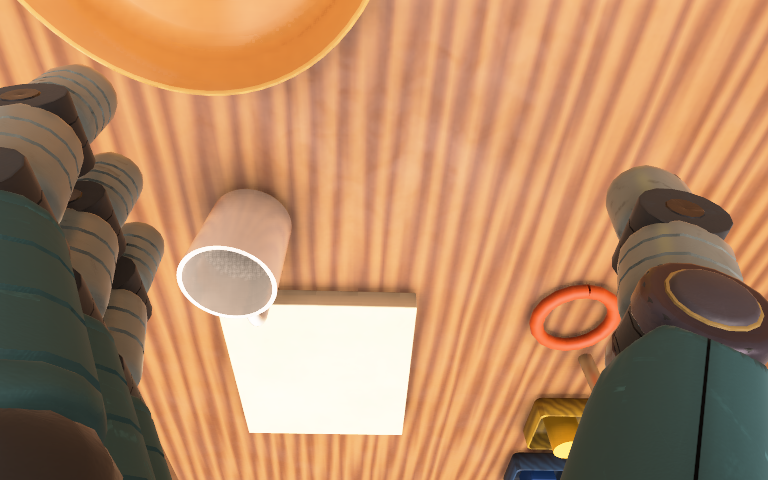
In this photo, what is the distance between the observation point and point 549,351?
57.5cm

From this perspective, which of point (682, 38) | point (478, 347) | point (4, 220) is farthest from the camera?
point (478, 347)

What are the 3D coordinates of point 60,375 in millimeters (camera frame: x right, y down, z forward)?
(-46, 19, 64)

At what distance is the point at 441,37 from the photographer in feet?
1.143

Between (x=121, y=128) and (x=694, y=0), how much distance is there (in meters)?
0.472

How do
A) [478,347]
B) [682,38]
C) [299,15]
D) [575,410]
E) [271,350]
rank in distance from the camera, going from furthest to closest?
1. [575,410]
2. [478,347]
3. [271,350]
4. [682,38]
5. [299,15]

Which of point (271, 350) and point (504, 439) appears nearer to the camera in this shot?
point (271, 350)

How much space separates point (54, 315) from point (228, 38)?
0.307m

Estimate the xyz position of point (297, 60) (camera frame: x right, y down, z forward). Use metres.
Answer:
(-0.059, -0.123, 0.306)

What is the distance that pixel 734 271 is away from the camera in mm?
139

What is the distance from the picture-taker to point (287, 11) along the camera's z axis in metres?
0.319

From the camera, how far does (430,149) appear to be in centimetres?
40.5

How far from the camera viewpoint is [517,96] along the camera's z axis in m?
0.377

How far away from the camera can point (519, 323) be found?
543mm

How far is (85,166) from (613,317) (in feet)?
1.737

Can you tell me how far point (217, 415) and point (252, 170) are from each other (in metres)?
0.420

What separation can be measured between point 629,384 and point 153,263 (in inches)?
7.68

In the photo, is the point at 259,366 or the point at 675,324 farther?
the point at 259,366

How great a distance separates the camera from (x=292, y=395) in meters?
0.586

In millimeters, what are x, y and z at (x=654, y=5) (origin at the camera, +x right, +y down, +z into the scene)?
(203, -176, 336)

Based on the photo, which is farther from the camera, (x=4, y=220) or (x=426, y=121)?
(x=426, y=121)

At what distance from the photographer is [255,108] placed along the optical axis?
1.251 feet

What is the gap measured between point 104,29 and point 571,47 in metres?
0.343
